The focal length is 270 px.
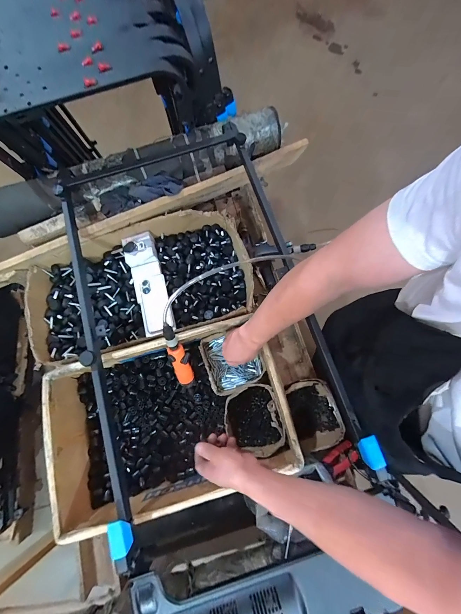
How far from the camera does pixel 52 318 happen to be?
0.756 meters

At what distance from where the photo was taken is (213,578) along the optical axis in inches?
20.47

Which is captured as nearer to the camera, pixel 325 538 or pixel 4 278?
pixel 325 538

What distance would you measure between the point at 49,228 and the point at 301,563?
3.253 ft

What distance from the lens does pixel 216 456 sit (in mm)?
522

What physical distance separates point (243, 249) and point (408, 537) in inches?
24.17

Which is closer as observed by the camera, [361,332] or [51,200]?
[361,332]

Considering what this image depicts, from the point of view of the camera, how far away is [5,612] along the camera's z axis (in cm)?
71.6

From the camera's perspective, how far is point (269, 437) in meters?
0.690

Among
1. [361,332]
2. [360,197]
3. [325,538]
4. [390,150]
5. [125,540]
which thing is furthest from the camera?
[360,197]

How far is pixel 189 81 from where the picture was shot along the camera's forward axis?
71.0 centimetres

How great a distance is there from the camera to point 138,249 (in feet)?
2.479

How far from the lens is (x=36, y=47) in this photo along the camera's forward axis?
633 mm

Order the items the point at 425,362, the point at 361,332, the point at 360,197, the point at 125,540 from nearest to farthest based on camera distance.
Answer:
1. the point at 425,362
2. the point at 125,540
3. the point at 361,332
4. the point at 360,197

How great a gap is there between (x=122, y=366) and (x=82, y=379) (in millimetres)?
107

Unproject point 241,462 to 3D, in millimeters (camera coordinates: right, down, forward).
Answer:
(21, 289, 498)

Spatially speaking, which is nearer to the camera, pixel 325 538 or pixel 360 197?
pixel 325 538

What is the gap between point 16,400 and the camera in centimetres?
129.0

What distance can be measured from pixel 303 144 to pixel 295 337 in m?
0.567

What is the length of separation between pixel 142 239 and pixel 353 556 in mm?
781

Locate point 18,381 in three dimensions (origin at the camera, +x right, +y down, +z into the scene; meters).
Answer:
(-1.030, 0.364, 1.297)

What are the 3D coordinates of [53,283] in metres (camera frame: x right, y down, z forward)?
(-0.526, -0.069, 0.794)

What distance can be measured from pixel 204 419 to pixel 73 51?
0.943m
